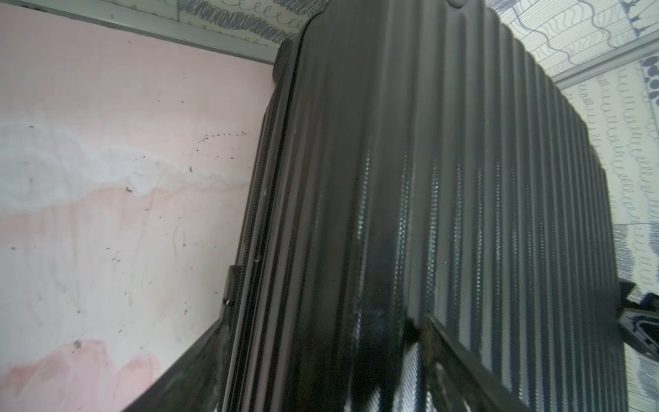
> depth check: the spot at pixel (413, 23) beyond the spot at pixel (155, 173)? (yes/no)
no
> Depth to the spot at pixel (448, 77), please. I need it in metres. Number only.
0.117
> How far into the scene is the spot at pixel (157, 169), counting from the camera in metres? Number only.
0.232
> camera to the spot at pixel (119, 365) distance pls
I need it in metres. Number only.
0.202
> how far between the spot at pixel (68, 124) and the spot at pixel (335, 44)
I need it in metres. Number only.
0.250
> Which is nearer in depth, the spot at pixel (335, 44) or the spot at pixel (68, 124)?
spot at pixel (335, 44)
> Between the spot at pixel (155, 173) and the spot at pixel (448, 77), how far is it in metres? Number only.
0.261
